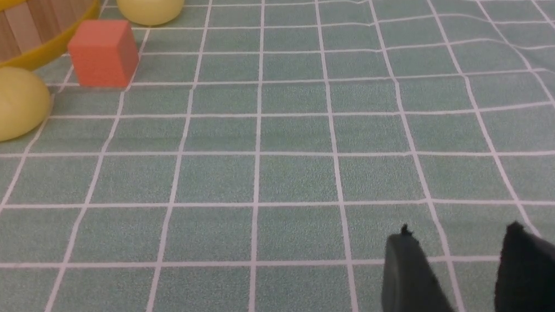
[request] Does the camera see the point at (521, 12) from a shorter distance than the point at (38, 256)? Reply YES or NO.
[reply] NO
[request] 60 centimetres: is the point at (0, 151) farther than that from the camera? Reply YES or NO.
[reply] NO
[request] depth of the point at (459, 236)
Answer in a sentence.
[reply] The image puts the point at (459, 236) at a depth of 25.4 centimetres.
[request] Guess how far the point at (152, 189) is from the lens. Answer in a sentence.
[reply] In this image, the depth of the point at (152, 189) is roughly 29.1 centimetres.
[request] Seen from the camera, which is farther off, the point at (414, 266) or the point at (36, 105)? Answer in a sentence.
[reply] Between the point at (36, 105) and the point at (414, 266), the one that lies farther from the camera is the point at (36, 105).
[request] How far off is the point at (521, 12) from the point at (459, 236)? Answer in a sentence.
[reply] The actual distance between the point at (459, 236) and the point at (521, 12) is close to 25.0 centimetres.
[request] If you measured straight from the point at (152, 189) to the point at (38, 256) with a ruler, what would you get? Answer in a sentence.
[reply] The vector from the point at (152, 189) to the point at (38, 256) has a length of 6.9 centimetres.
